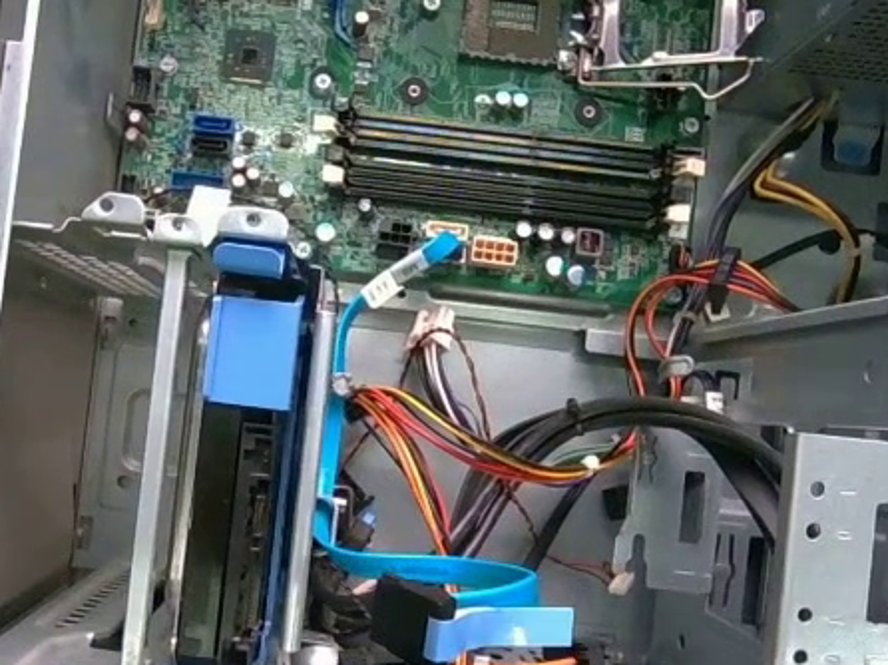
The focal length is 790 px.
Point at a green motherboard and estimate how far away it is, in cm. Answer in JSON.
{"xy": [425, 42], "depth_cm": 33.8}
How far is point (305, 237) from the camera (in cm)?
33.6
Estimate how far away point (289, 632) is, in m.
0.201
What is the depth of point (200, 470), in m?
0.196
